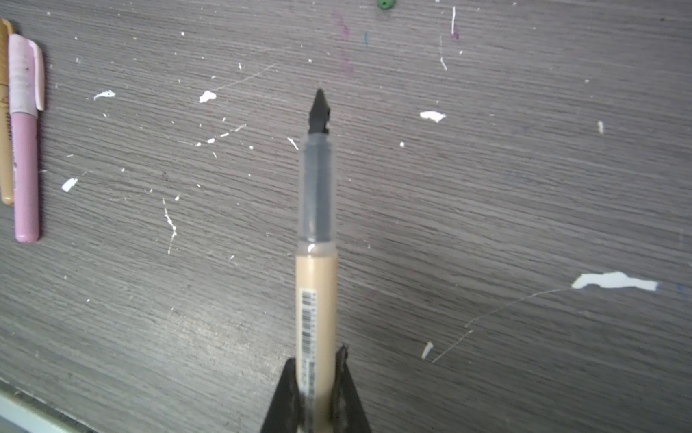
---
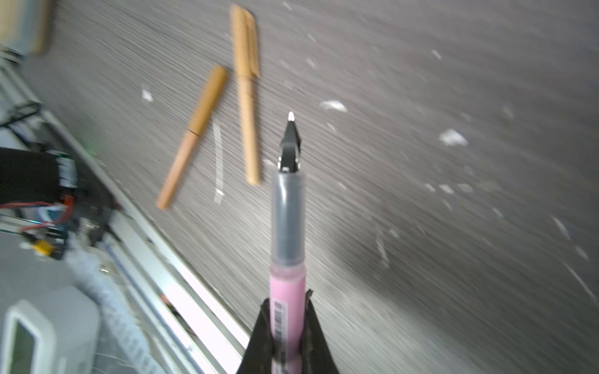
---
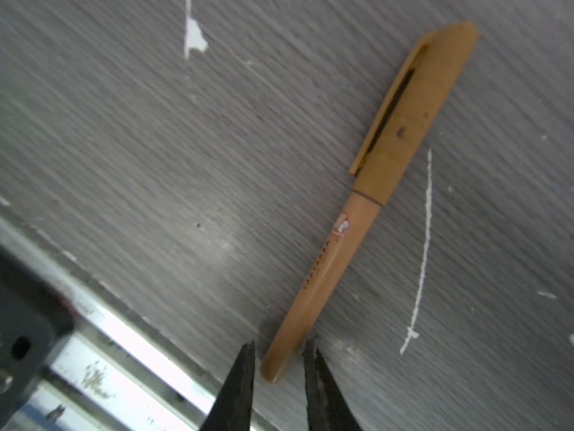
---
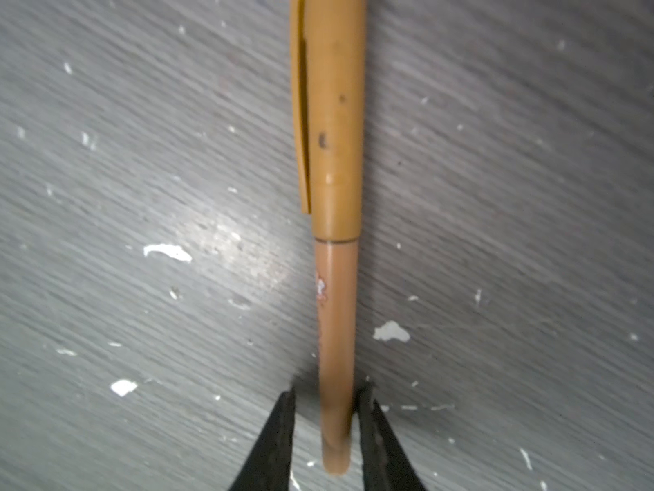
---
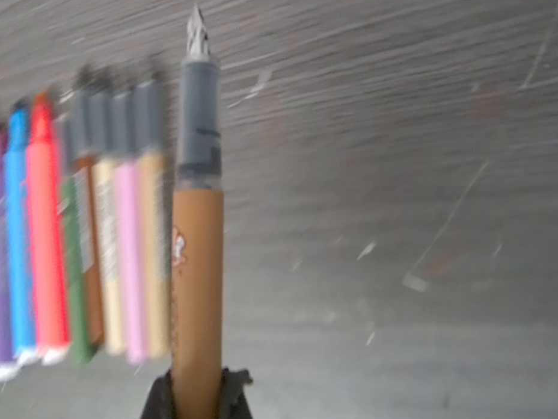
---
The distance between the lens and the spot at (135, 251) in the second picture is 23 cm.
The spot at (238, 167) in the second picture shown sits 18 cm from the camera.
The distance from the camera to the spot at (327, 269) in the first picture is 7 cm.
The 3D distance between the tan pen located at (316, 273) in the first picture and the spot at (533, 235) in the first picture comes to 12 cm.
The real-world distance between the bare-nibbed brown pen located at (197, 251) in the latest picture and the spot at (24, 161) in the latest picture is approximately 15 cm.
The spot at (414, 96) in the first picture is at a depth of 16 cm.
